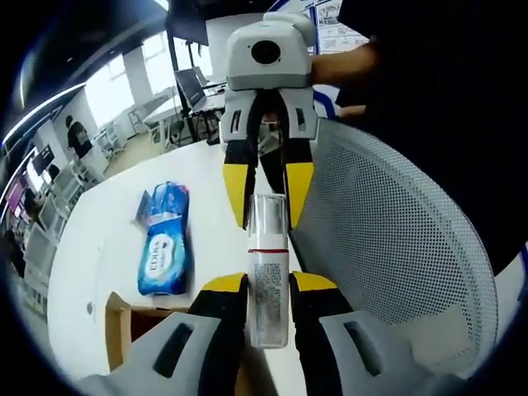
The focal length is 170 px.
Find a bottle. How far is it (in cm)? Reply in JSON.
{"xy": [268, 247], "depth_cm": 10.6}
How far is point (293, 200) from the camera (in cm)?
12.0
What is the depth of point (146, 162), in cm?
66.8
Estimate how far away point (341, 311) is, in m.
0.061
